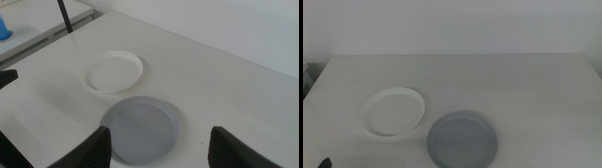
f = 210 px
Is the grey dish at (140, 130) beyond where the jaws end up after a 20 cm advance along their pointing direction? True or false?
true

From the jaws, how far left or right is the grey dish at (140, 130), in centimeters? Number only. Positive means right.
-3.0

